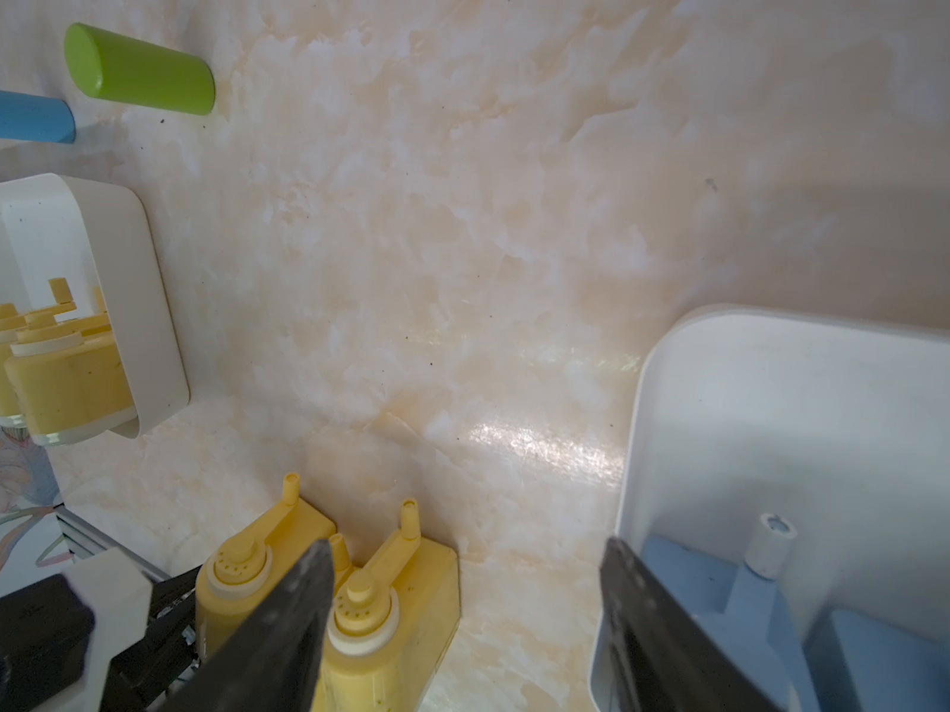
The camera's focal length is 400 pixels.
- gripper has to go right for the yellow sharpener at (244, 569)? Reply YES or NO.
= NO
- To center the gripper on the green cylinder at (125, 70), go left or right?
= left
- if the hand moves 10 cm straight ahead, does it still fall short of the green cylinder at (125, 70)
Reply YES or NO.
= YES
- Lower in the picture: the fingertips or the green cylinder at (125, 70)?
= the fingertips
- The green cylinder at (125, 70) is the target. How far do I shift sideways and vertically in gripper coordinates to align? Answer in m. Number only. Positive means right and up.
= -0.171, 0.112
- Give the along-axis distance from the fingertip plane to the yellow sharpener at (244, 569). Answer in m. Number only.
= 0.084
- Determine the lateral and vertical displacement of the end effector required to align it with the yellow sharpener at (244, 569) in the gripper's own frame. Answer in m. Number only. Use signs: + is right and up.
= -0.127, -0.120
